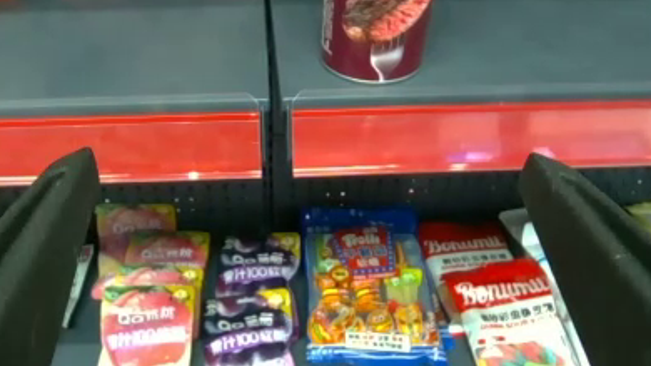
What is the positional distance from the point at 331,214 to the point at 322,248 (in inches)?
2.42

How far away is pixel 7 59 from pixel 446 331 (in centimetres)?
55.0

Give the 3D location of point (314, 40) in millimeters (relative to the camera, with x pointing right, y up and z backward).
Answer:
(-8, 98, -385)

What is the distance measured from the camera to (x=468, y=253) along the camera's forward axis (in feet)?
2.440

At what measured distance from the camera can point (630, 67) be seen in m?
0.365

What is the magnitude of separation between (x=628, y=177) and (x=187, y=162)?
2.393 ft

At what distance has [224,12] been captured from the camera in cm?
42.0

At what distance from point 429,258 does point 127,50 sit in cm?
49.6

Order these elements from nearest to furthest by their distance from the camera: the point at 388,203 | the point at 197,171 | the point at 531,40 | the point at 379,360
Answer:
the point at 197,171
the point at 531,40
the point at 379,360
the point at 388,203

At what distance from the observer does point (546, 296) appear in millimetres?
685

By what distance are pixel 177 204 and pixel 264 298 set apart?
176 mm

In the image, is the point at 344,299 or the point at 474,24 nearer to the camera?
the point at 474,24

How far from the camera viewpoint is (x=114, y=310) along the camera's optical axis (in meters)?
0.640

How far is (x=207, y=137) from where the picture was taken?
31.8 centimetres

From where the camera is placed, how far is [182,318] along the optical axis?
2.088 feet

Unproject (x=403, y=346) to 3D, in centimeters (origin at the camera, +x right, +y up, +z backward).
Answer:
(8.8, -18.8, -63.7)

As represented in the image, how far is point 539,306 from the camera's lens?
0.680 metres

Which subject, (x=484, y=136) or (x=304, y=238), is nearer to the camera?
(x=484, y=136)

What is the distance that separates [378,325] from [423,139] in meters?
0.373

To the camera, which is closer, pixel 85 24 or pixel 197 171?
pixel 197 171

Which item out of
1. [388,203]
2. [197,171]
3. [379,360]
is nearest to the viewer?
[197,171]

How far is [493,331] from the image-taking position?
664 mm

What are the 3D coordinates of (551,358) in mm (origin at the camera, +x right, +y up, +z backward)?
(258, -202, -653)
